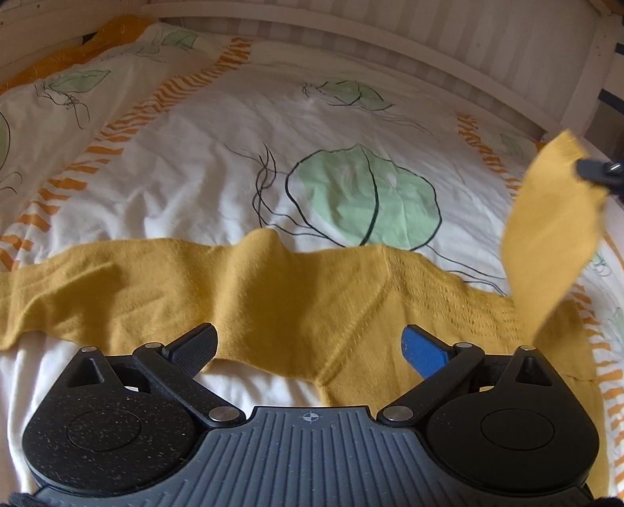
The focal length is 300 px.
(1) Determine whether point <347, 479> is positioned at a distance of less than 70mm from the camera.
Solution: yes
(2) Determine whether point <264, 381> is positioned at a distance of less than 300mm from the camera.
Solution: yes
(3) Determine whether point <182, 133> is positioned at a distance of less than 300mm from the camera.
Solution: no
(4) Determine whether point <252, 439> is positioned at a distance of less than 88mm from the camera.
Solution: yes
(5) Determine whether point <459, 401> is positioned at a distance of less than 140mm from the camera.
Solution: yes
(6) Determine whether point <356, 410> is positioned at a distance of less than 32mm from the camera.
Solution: no
